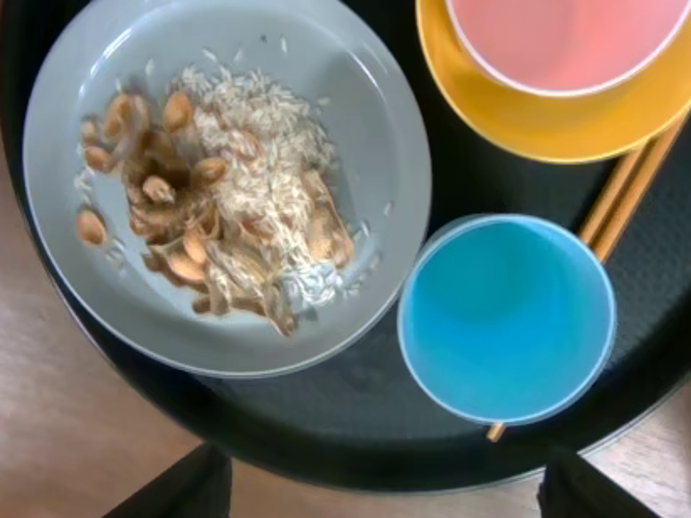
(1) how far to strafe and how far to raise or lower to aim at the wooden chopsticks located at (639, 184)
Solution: Shift it 4.8 in to the right and 0.1 in up.
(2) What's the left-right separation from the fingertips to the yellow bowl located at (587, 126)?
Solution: About 3.3 in to the right.
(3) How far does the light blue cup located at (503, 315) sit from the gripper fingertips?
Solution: My estimate: 7.5 in.
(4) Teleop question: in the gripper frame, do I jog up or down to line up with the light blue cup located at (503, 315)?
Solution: In the gripper's own frame, pointing straight at the light blue cup located at (503, 315) requires the gripper to move down.
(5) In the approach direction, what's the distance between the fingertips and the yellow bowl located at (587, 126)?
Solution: Approx. 6.1 in.
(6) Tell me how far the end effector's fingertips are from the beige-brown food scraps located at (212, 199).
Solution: 7.5 in, roughly.
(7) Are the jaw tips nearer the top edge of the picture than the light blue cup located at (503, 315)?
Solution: No.
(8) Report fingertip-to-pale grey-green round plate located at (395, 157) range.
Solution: Distance is 7.3 in.
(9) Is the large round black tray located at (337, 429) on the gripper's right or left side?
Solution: left
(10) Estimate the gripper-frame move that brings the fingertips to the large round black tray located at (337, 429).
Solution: The TCP reaches the large round black tray located at (337, 429) after a tool-frame translation of 1.0 in to the left, 5.2 in down and 6.5 in forward.
